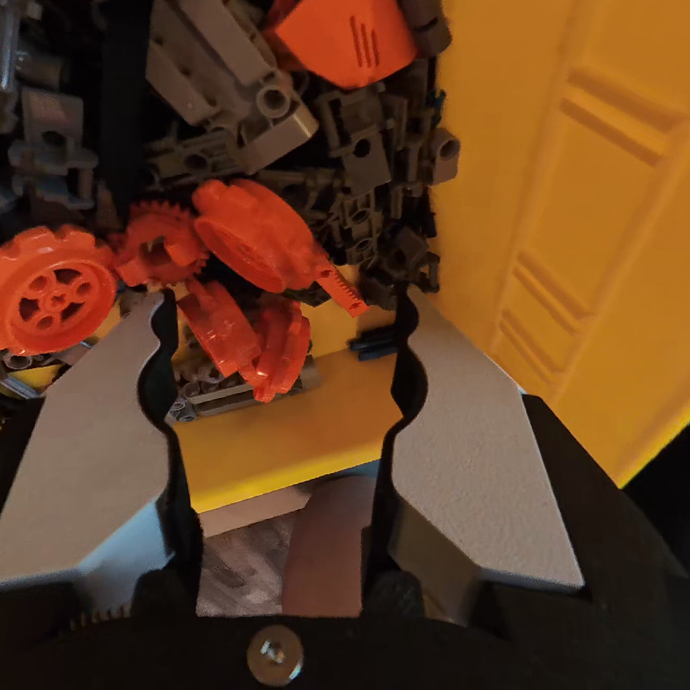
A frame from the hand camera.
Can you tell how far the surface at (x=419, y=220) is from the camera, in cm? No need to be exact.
Its depth is about 16 centimeters.
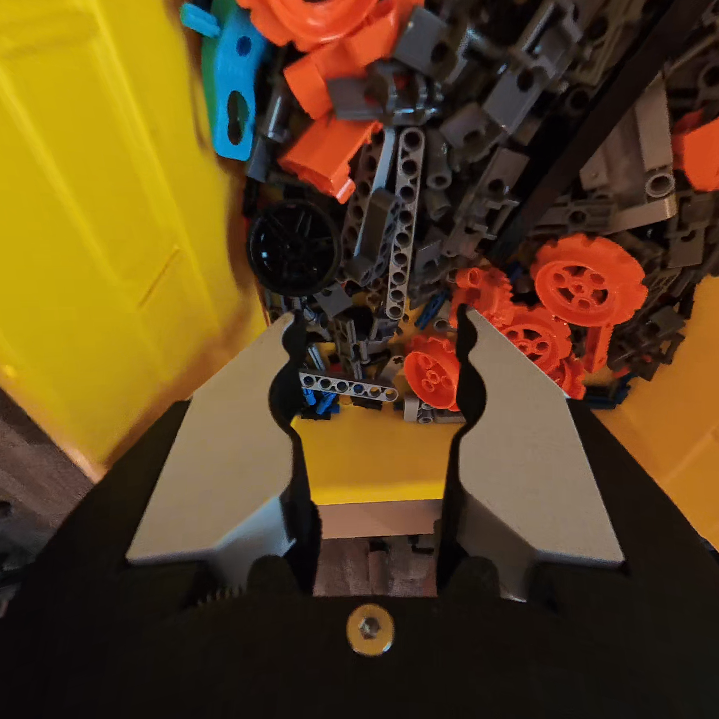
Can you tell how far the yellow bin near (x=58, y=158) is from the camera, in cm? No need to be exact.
Its depth is about 7 centimeters.
